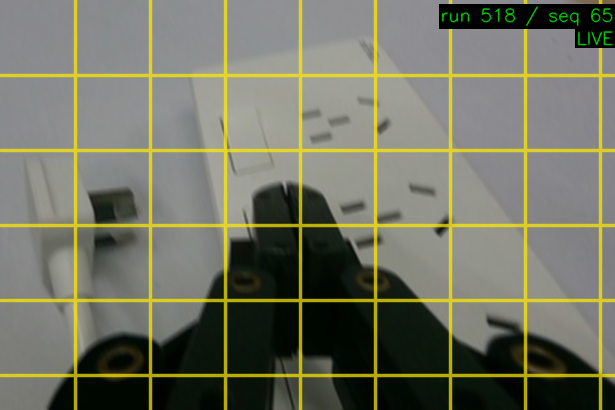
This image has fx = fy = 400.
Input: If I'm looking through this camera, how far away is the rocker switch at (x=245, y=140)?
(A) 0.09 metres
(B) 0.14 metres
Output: B
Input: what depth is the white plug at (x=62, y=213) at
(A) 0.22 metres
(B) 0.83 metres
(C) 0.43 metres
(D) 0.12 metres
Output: D
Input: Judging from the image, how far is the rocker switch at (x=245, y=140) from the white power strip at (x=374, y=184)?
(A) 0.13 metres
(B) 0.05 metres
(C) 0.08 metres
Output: B
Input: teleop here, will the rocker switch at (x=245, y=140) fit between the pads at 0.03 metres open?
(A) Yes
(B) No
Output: A
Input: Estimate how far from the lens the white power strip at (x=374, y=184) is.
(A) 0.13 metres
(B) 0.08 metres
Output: A
